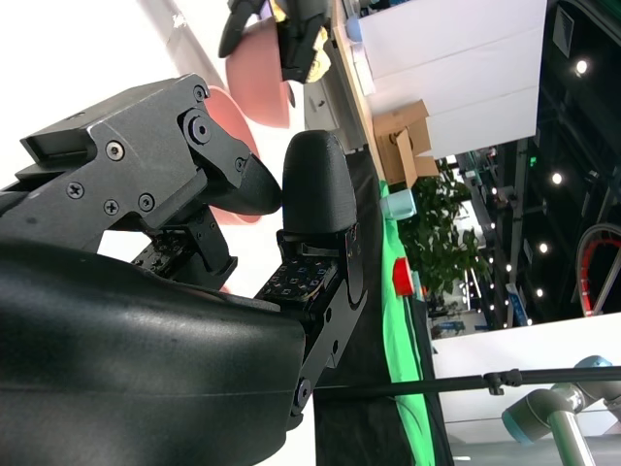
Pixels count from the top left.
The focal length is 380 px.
distance from camera to the spot at pixel column 269, row 145? [centimeters] Round it. 62
which is deeper the spot at pixel column 5, row 135 or the spot at pixel column 552, row 261 spot at pixel column 552, row 261
Estimate depth: the spot at pixel column 525, row 190. [centimeters] Round it. 432
distance from camera to the spot at pixel column 361, row 102? [centimeters] Round it. 195
Which lies at a shorter distance from the camera: the spot at pixel column 551, row 276 or the spot at pixel column 460, row 98? spot at pixel column 460, row 98
